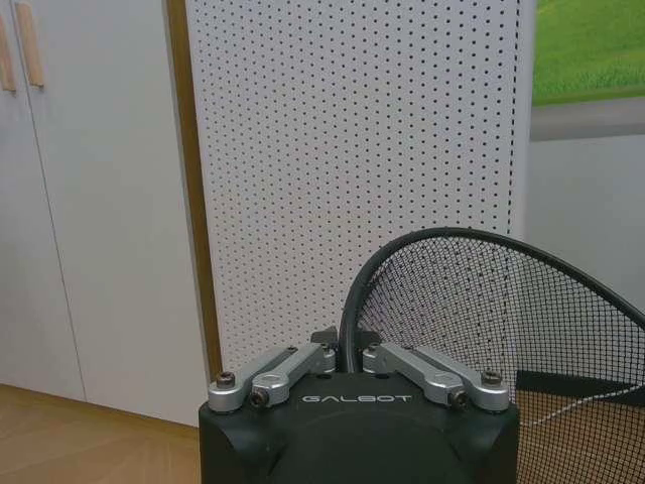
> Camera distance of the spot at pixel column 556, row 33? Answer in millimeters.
939 mm
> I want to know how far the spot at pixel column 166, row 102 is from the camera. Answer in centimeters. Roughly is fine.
77 cm
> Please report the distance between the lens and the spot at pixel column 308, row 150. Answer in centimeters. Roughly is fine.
66 cm
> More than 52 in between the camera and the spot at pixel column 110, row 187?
No
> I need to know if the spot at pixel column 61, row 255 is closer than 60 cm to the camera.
No
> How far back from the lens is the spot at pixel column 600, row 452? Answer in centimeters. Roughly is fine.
89 cm
